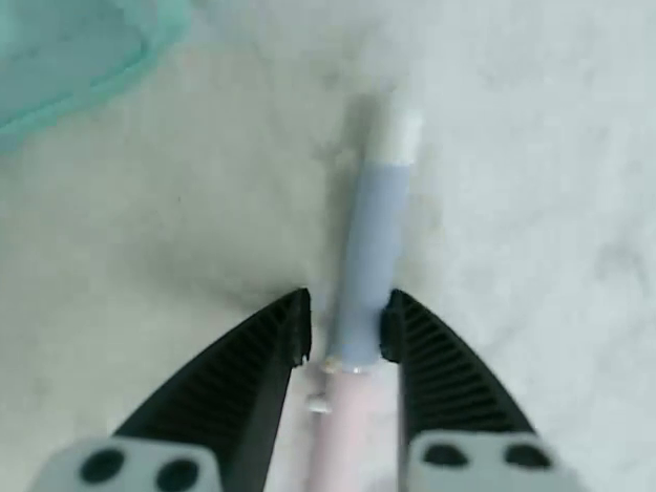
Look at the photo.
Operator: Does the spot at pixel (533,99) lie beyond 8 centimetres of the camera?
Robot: yes
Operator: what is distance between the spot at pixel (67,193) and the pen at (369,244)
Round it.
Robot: approx. 8 centimetres
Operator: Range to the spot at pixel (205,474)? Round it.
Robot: approx. 7 centimetres
